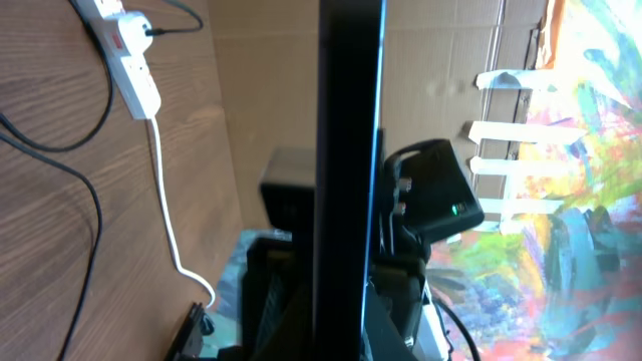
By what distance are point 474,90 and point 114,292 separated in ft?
3.068

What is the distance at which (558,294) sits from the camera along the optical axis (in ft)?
3.867

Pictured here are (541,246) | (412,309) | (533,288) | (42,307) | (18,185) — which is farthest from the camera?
(533,288)

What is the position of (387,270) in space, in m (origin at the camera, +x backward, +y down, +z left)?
(-0.176, 0.048, -0.036)

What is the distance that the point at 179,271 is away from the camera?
2.106 ft

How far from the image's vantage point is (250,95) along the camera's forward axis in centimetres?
92.8

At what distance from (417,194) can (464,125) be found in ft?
2.654

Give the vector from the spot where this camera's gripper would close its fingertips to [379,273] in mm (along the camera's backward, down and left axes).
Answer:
(-76, 15, -32)

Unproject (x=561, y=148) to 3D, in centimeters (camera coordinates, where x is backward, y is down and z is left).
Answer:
(-96.1, -9.6, -71.4)

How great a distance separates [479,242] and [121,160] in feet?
3.503

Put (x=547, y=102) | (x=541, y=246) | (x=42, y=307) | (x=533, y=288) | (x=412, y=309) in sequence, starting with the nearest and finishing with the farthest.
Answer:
1. (x=412, y=309)
2. (x=42, y=307)
3. (x=547, y=102)
4. (x=541, y=246)
5. (x=533, y=288)

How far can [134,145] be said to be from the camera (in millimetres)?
515

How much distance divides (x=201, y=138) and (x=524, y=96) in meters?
0.870

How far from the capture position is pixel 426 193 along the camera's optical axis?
22.8 cm

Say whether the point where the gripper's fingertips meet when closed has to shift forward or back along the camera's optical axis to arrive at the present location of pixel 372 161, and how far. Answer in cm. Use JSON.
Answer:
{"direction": "back", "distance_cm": 3.9}

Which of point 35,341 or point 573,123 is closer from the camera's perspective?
point 35,341

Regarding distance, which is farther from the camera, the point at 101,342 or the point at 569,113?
the point at 569,113

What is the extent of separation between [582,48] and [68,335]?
3.973 feet

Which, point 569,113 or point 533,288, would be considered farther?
point 533,288

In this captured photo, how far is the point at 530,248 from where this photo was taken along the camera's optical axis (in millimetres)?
1107

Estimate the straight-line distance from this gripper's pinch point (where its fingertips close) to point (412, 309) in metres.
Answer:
0.084

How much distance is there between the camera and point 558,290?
1.171 metres

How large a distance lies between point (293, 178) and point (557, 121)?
41.81 inches

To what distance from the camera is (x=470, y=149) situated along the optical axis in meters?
0.969

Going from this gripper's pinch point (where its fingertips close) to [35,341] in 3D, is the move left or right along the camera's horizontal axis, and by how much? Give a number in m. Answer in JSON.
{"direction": "left", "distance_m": 0.298}

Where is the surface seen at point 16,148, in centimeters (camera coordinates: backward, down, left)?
(-32.3, -3.2, 30.5)

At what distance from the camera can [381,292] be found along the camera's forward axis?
6.32 inches
